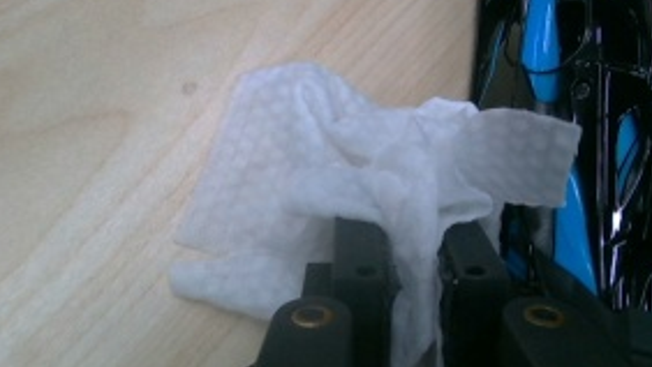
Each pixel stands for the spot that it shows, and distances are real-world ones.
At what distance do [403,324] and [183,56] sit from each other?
7.8 centimetres

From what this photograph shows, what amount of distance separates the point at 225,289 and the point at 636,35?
105mm

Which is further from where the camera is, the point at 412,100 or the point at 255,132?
the point at 412,100

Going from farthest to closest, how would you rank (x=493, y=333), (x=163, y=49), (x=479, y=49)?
(x=479, y=49), (x=163, y=49), (x=493, y=333)

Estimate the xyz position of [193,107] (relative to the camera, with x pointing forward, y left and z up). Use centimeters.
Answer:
(11.5, 3.0, 1.7)

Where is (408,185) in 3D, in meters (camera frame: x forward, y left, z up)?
(0.091, -0.015, 0.000)

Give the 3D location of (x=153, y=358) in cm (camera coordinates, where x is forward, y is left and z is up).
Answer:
(9.9, 3.4, -3.5)

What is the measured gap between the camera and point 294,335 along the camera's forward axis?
0.208 feet

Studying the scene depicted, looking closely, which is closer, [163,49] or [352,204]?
[352,204]

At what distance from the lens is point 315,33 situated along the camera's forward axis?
0.423 feet

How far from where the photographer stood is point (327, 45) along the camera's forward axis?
129mm

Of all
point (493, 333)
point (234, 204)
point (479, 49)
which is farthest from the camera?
point (479, 49)

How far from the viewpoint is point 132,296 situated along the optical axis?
0.10 meters

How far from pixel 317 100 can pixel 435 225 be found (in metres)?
0.03

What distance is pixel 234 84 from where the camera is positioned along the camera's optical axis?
118 millimetres

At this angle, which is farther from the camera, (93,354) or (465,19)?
(465,19)

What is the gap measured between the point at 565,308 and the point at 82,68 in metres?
0.10

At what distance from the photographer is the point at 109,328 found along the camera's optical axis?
0.322 feet

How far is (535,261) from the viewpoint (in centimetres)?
8.7

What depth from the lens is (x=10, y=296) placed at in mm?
96

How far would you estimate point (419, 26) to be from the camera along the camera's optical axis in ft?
0.45
